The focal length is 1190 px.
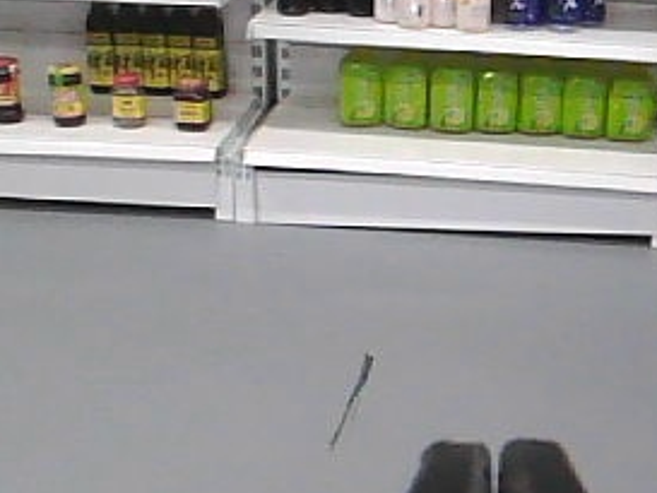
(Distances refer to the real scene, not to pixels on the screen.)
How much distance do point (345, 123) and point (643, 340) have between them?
3.019 feet

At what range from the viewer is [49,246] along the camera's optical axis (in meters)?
2.510

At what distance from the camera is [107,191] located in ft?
8.668

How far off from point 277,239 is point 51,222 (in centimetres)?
48.2

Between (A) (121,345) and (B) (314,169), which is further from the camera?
(B) (314,169)

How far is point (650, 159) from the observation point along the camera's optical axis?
8.270 ft

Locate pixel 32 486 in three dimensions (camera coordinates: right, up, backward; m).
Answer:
(-0.407, -0.336, -1.754)

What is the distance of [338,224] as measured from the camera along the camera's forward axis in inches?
101.72

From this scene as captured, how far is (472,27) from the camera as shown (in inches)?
96.44

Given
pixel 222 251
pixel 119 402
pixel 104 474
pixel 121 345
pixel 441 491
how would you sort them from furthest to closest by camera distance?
pixel 222 251 → pixel 121 345 → pixel 119 402 → pixel 104 474 → pixel 441 491

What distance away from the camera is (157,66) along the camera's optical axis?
2.785 metres

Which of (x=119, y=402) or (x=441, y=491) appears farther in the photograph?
(x=119, y=402)

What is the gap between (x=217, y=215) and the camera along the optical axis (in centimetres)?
262.5

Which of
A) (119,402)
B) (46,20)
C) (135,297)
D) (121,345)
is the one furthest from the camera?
(46,20)

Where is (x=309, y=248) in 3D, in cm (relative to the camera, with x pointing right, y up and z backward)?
(-4.0, -0.6, -248.7)

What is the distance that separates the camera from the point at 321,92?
2906 millimetres

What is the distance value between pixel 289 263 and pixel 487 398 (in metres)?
0.631

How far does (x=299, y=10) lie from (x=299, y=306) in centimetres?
69.5

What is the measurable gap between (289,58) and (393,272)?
2.454 ft

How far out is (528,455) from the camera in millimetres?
110

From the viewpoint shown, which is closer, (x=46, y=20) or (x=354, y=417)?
(x=354, y=417)

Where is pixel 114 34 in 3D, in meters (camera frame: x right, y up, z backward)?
(-0.477, 0.479, -2.792)

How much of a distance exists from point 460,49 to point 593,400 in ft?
2.830
